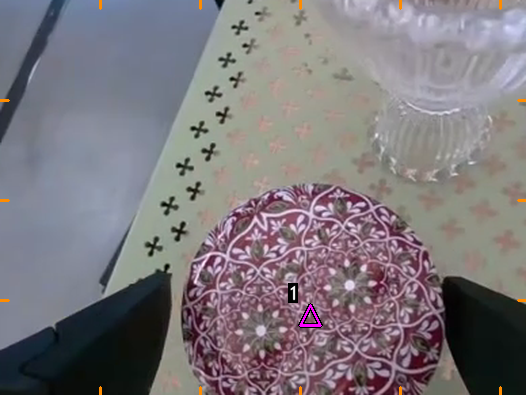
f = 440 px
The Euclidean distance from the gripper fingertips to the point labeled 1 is 14 mm.
